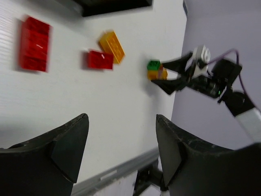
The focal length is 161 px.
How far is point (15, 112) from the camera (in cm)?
20.8
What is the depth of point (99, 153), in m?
0.37
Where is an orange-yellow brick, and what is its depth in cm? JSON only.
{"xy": [112, 46], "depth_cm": 32.2}
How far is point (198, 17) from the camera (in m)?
0.86
